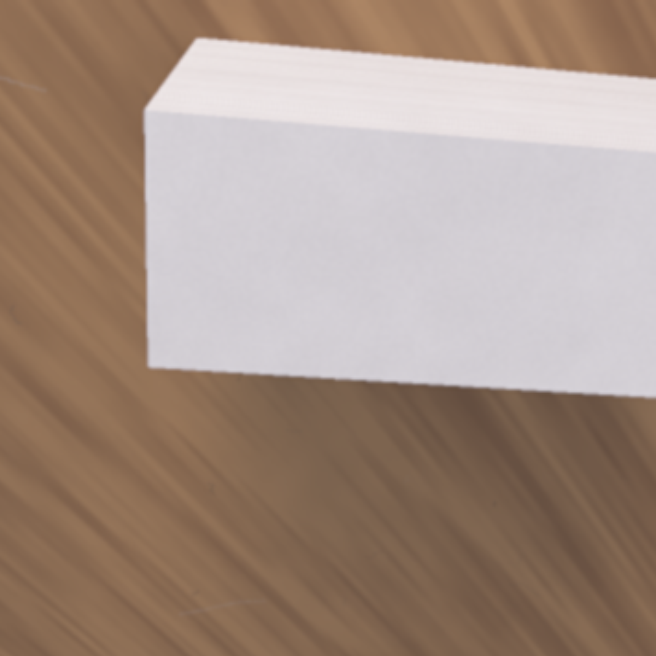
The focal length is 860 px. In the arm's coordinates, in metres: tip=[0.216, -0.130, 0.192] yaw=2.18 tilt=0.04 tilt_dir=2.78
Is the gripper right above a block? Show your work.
Block: at (468, 225)
Going straight down, the gripper lands at: (325, 271)
Offset right in the image: about 0.021 m
Offset up in the image: about 0.035 m
Image right, in the arm's axes = (cos(yaw), sin(yaw)) = (cos(2.18), sin(2.18)) = (-0.572, 0.820)
Image up, in the arm's axes = (-sin(yaw), cos(yaw)) = (-0.820, -0.572)
Move = offset right * image right + offset up * image up = 0.021 * (-0.572, 0.820) + 0.035 * (-0.820, -0.572) = (-0.041, -0.003) m
Target = tip + move = (0.216, -0.130) + (-0.041, -0.003) = (0.175, -0.133) m
Distance to move = sqrt((-0.041)^2 + (-0.003)^2) = 0.041 m
Lined up (within 0.02 m)? 0.041 >= 0.02, so no
